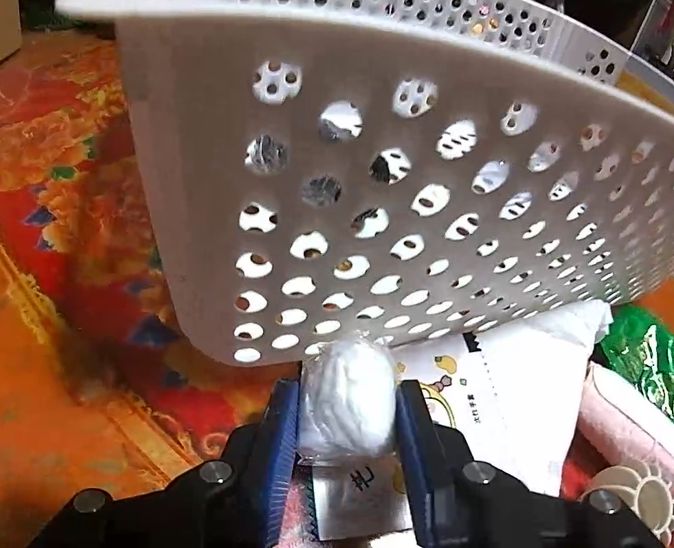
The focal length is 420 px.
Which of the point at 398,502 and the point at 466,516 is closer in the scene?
the point at 466,516

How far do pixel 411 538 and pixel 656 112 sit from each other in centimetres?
14.2

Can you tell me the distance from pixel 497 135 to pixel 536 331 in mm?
97

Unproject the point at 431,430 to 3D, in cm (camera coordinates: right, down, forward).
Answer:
(2.2, 3.7, 9.3)

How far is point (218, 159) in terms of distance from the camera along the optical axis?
0.070 metres

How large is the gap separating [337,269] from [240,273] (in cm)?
2.3

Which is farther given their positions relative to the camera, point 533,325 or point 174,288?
point 533,325

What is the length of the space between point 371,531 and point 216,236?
0.316ft

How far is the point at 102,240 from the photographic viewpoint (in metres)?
0.179

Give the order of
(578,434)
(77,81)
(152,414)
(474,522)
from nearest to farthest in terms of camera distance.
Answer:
(474,522) < (152,414) < (578,434) < (77,81)

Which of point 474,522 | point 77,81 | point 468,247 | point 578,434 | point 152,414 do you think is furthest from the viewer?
point 77,81

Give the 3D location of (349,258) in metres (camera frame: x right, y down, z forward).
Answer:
(0.003, -0.004, 0.098)

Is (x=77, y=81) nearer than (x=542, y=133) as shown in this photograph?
No

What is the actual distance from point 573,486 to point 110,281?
0.701 ft

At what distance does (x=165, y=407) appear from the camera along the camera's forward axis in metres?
0.135

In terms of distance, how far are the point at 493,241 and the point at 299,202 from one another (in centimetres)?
5.4

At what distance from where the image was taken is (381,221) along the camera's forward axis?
90 millimetres

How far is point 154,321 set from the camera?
0.158 meters

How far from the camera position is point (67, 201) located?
0.627 feet

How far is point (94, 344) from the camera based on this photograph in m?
0.144

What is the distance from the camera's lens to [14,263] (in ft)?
0.518

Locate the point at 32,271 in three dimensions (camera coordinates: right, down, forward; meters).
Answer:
(-0.139, -0.002, 0.158)

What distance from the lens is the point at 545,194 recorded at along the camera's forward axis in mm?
92
